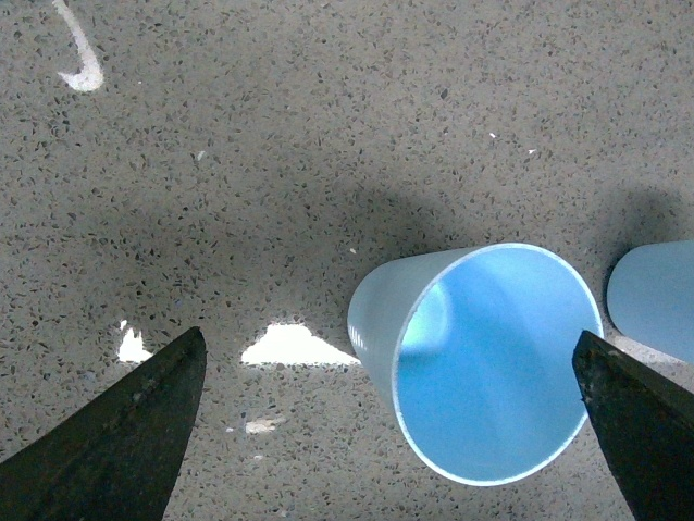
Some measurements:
For this image, is the surface at (x=369, y=482) less than 40cm away from the camera? Reply YES or NO. Answer: YES
For this image, is the surface at (x=289, y=129) less than 10cm away from the camera? Reply YES or NO. Answer: NO
For this image, is the surface at (x=459, y=505) less than 10cm away from the camera? Reply YES or NO. Answer: NO
For this image, is the surface at (x=141, y=344) less than 30cm away from the camera? Reply YES or NO. Answer: YES
For this image, is the surface at (x=253, y=420) less than 30cm away from the camera? Reply YES or NO. Answer: YES
For this image, is the surface at (x=497, y=362) less than 8cm away from the camera? Reply YES or NO. Answer: NO
Estimate depth: the surface at (x=39, y=413). Give it in centimetres. Roughly is fine. Answer: 17
